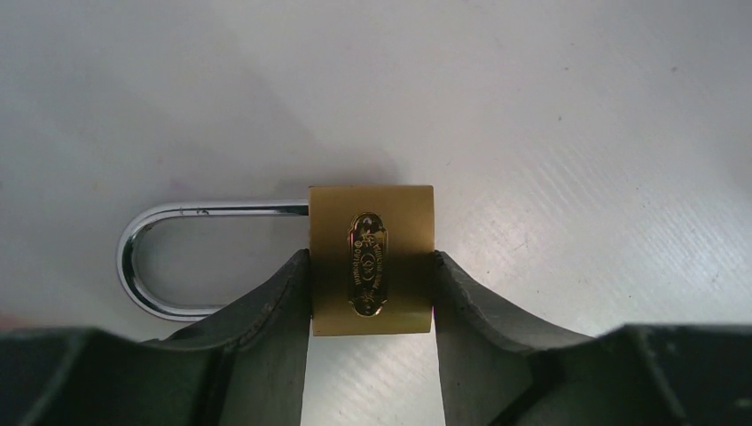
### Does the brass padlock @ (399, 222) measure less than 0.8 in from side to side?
nope

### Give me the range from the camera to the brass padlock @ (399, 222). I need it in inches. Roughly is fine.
Close to 5 in.

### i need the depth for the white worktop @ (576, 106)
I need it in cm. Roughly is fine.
Close to 17 cm.

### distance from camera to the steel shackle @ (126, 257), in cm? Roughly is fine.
Close to 14 cm.

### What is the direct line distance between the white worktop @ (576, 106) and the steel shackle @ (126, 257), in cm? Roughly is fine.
I get 20 cm.

